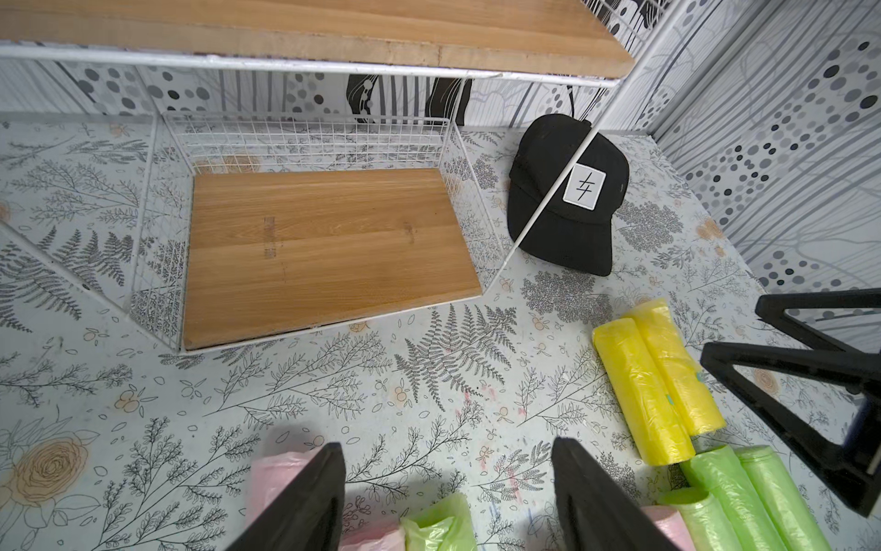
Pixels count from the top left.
(1) Looking at this photo, which side of the green roll at column 800, row 521 holds the yellow roll at column 659, row 433, left or right?
Solution: left
(2) If a person looks straight into the lens, is the green roll at column 800, row 521 on their right side relative to the yellow roll at column 659, row 433?
Solution: no
